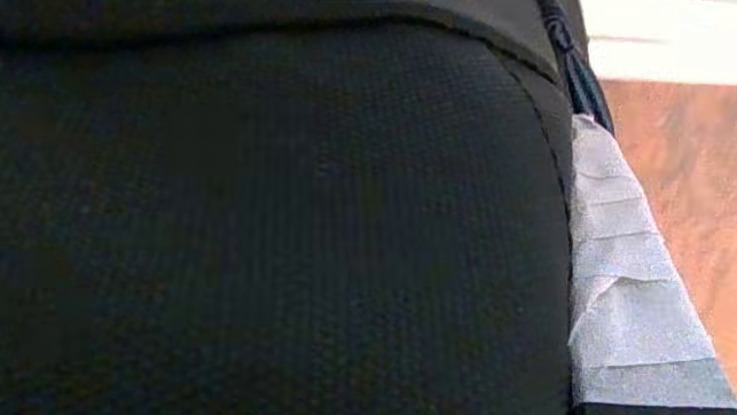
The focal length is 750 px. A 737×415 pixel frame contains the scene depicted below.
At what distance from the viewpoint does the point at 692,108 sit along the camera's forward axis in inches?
30.08

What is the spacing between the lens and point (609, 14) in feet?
1.99

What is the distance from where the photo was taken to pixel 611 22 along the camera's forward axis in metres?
0.61

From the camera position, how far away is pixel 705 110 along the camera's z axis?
772 mm

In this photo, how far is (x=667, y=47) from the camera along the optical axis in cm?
64.3

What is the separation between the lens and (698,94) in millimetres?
761
